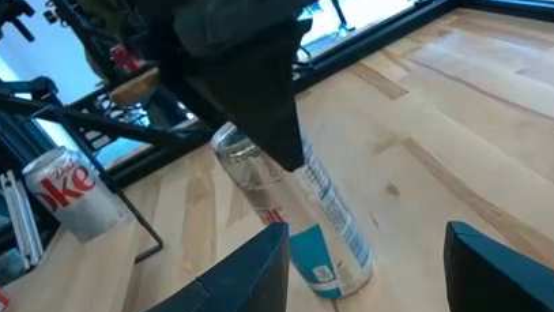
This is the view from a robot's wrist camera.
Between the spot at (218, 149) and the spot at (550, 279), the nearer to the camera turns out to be the spot at (550, 279).
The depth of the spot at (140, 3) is 8.1 in.
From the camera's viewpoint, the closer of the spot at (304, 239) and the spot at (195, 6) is the spot at (195, 6).
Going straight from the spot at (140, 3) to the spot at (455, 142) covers 11.6 in.
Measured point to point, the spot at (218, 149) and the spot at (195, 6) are 3.9 in apart.
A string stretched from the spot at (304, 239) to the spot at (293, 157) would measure 2.3 in.
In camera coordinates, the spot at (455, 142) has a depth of 15.4 in.
